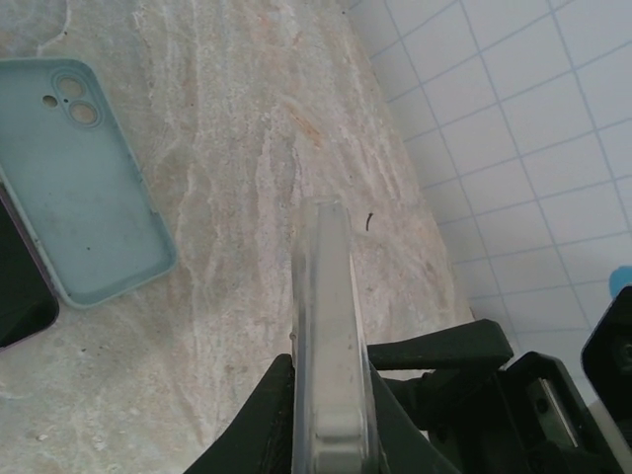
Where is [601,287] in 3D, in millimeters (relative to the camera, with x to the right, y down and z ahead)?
(389, 66, 519)

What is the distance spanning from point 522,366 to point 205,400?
0.662 ft

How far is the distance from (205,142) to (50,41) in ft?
0.379

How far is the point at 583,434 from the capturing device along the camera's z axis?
5.50 inches

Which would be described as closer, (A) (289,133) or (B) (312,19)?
(A) (289,133)

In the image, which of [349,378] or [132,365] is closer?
[349,378]

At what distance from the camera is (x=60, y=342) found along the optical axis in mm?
216

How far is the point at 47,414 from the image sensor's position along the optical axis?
20.5cm

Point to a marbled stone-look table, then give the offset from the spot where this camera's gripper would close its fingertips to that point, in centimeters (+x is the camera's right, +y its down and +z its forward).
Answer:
(247, 148), offset (-6.1, -11.2, 24.4)

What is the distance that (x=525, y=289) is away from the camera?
1.909ft

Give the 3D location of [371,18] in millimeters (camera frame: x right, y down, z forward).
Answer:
(83, -323, 563)

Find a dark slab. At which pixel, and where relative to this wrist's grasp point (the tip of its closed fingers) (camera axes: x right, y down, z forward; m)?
[20, 287], offset (-0.157, -0.007, 0.107)

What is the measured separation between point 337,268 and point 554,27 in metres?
0.519

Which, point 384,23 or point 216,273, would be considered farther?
point 384,23

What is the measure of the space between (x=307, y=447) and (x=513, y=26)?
0.558 m

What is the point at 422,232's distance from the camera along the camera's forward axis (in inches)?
20.35

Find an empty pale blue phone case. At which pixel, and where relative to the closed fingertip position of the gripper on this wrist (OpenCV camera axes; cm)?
[89,188], offset (-14.4, -6.5, 14.8)

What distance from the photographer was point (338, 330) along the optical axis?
73 mm

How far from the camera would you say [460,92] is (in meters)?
0.532

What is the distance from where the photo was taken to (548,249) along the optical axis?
0.542 metres
